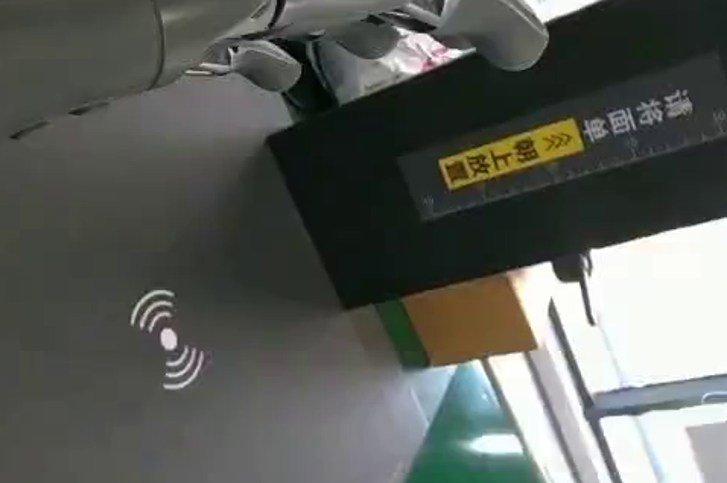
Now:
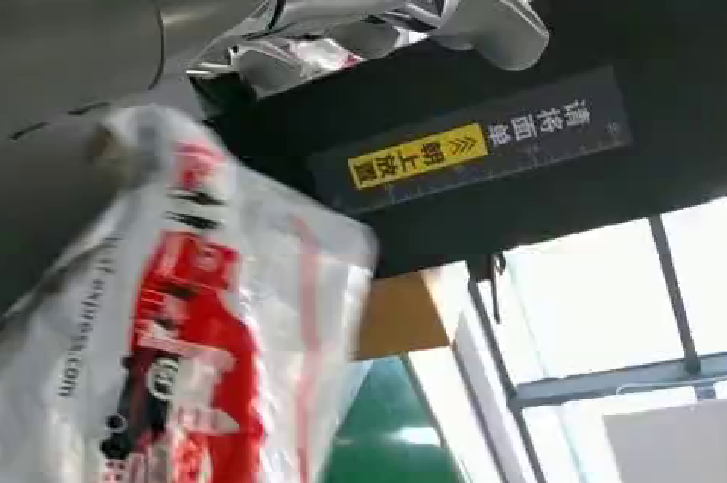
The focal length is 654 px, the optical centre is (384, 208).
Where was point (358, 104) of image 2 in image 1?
[448, 103]
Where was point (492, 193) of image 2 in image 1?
[588, 190]
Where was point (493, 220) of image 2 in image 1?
[592, 216]
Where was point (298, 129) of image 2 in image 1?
[388, 131]
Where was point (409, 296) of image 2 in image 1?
[495, 299]
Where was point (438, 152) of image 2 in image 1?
[532, 149]
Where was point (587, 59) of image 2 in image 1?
[690, 48]
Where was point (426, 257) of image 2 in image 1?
[520, 256]
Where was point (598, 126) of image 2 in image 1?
[702, 117]
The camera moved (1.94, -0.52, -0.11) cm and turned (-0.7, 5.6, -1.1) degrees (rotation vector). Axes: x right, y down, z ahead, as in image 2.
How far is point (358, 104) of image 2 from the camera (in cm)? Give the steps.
In image 1: (448, 103)
Lens distortion: small
Corrected for the turn = (448, 103) rotated by (0.7, -5.6, 1.1) degrees = (386, 96)
Parallax in x = 386 - 358 = 28 px
Pixels from centre = 386 - 384 = 2 px
Depth = (focal length * move right - pixels from centre * move ahead) / parallax = (654 * 1.94 - 2 * (-0.11)) / 28 = (1268.76 - (-0.22)) / 28 = 1268.98 / 28 = 45.3 cm
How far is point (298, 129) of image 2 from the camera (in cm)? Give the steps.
In image 1: (388, 131)
Lens distortion: small
Corrected for the turn = (388, 131) rotated by (0.7, -5.6, 1.1) degrees = (325, 122)
Parallax in x = 325 - 298 = 27 px
Pixels from centre = 325 - 384 = -59 px
Depth = (focal length * move right - pixels from centre * move ahead) / parallax = (654 * 1.94 - (-59) * (-0.11)) / 27 = (1268.76 - 6.49) / 27 = 1262.27 / 27 = 46.8 cm
